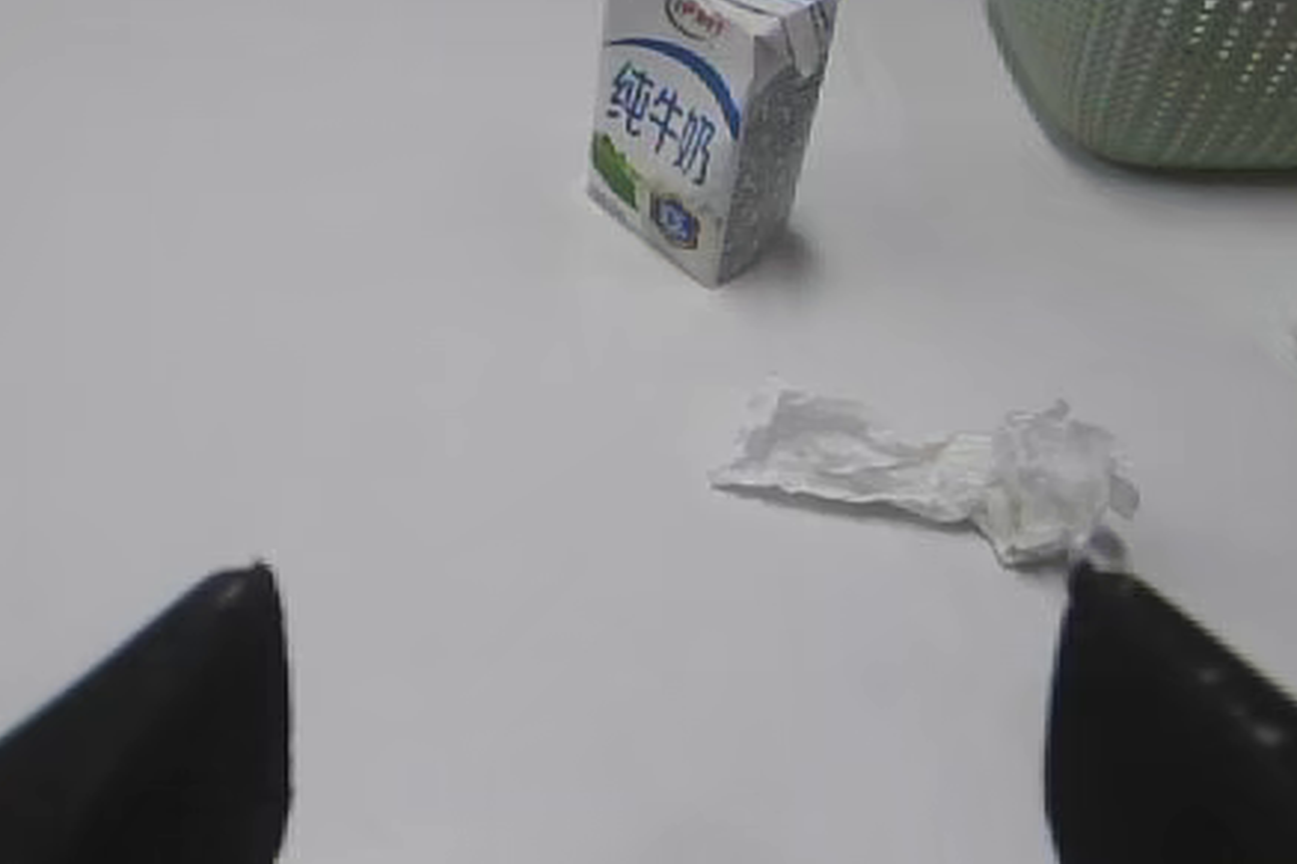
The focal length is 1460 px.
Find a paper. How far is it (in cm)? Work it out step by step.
Location: (1040, 485)
Edge pixels: (729, 464), (1135, 490)
Apparent size = √((1135 - 729)² + (490 - 464)²) = 407 px
Real size ≈ 10.6 cm
Depth = focal length × real size / apparent size = 1460 × 10.6 / 407 = 38.0 cm
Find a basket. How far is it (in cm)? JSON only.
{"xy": [1212, 1], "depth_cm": 44.9}
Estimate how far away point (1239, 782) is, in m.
0.09
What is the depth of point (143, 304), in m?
0.44
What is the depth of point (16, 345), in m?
0.42
